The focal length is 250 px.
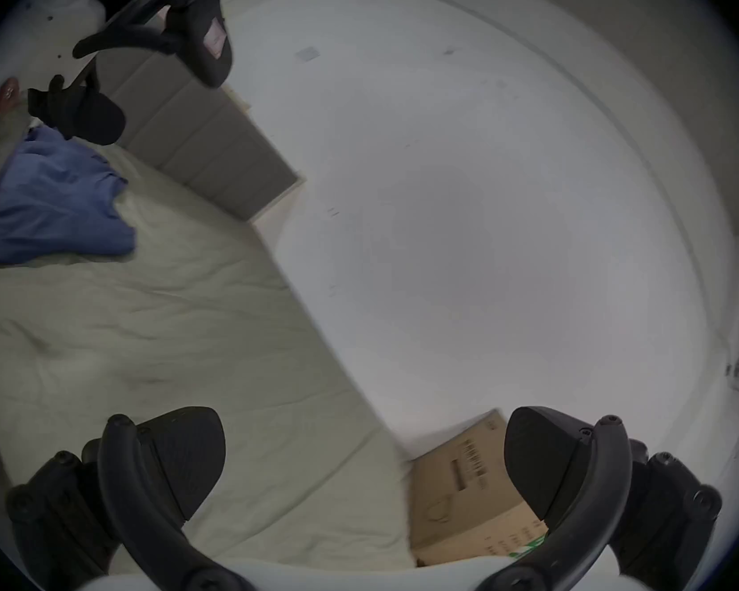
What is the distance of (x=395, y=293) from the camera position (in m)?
1.144

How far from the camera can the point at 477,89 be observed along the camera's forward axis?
1092 mm

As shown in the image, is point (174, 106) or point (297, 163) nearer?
point (174, 106)

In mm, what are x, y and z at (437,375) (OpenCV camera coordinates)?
(310, 368, 1095)

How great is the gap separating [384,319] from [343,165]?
823mm

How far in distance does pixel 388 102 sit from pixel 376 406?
1.611 metres

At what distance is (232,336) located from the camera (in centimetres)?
52.2

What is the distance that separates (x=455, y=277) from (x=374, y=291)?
37.6 cm

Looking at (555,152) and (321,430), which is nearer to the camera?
(321,430)

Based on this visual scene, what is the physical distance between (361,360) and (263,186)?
3.161 ft

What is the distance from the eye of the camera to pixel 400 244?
114.8cm

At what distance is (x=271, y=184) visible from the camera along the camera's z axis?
111.5 centimetres

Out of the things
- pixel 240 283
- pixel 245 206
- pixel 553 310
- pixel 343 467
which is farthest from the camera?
pixel 245 206

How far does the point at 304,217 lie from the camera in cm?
123.8

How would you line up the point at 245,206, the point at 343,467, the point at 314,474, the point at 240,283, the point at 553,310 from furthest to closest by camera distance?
1. the point at 245,206
2. the point at 553,310
3. the point at 240,283
4. the point at 343,467
5. the point at 314,474

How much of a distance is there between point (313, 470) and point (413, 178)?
1226 mm

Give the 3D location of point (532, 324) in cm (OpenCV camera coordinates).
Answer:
(76.4, 13.7, 102.7)

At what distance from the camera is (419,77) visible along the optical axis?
1.152m

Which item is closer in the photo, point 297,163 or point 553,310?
point 553,310

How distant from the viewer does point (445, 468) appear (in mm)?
844

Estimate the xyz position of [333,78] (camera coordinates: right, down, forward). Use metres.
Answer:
(-0.230, -1.424, 1.245)

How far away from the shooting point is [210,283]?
553mm

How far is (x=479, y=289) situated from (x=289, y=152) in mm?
1269
